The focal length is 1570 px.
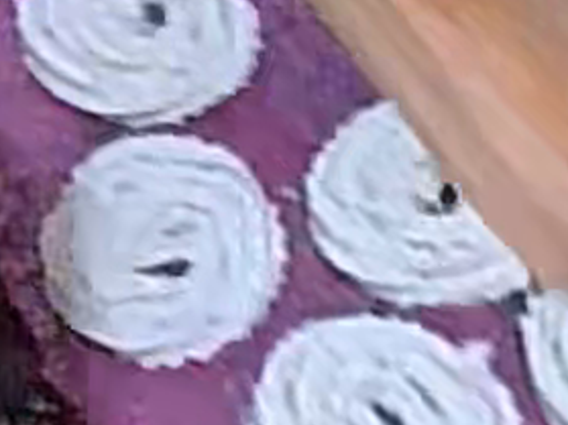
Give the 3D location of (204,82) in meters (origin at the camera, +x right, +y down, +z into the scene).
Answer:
(-0.027, -0.044, 0.531)

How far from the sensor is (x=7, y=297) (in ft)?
1.57

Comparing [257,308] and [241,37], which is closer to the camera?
[257,308]

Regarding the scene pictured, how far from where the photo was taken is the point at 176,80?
1.737ft

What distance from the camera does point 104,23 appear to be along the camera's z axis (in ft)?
1.76

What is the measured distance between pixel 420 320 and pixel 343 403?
0.04 metres

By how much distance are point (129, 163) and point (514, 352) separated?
13.5 cm

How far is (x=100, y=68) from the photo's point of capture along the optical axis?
0.53 meters

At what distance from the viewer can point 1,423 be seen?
45.8cm

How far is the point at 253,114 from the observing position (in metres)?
0.56

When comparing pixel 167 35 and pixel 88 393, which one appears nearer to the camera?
pixel 88 393

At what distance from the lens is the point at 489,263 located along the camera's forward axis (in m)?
0.51

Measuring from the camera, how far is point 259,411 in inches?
18.39

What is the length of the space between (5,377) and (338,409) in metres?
0.10

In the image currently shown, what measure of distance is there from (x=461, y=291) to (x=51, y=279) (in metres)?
0.13

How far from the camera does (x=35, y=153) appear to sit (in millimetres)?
511

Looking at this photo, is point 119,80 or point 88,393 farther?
point 119,80

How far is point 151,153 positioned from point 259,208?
0.130 feet

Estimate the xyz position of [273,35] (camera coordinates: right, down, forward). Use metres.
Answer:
(-0.004, -0.063, 0.560)

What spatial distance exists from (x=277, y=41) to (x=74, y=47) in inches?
2.92

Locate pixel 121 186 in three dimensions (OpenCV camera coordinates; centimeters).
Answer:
(-5.2, -0.8, 50.6)
